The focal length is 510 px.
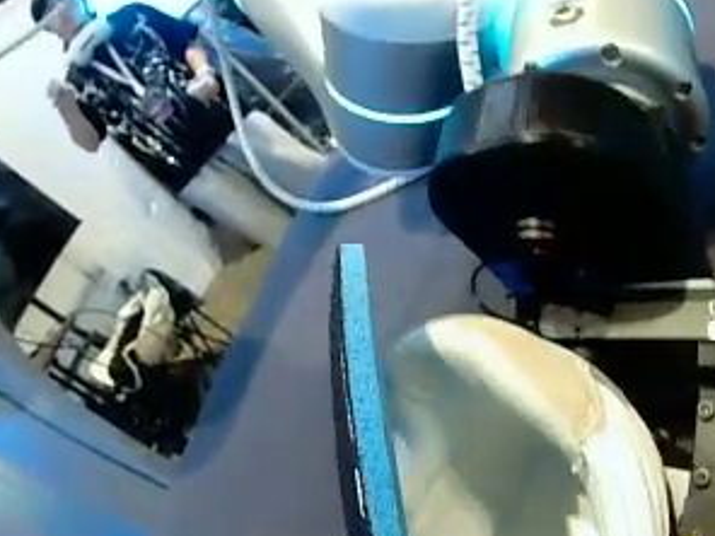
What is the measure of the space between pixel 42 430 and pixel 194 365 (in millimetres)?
1777

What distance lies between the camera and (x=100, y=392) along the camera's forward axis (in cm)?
201.3

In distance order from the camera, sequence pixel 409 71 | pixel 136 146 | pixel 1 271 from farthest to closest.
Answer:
pixel 1 271, pixel 136 146, pixel 409 71

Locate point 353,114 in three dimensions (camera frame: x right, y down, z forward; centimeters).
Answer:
(-0.3, -9.8, 31.3)

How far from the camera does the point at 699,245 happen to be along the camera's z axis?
8.30 inches

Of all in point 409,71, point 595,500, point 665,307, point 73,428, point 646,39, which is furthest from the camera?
point 73,428

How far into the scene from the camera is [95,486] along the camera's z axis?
2.001 ft

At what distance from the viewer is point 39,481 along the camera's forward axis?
21.16 inches

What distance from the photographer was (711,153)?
24.1cm

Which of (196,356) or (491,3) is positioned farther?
(196,356)

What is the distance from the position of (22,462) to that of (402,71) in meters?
0.641

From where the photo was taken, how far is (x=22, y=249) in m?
2.164

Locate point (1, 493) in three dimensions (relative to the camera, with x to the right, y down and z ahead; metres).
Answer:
(-0.466, 0.254, 0.485)

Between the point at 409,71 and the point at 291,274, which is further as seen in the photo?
the point at 291,274

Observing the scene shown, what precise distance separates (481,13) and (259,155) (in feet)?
4.967

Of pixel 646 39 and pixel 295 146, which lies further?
pixel 295 146

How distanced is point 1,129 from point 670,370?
3.163 meters

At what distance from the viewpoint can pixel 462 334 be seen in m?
0.106

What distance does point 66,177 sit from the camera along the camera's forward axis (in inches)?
103.48

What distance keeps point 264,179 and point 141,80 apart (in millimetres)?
1309

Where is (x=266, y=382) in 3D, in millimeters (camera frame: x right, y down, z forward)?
(-73, 89, 392)

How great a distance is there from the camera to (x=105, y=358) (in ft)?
6.652

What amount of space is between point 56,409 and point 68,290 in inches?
88.97
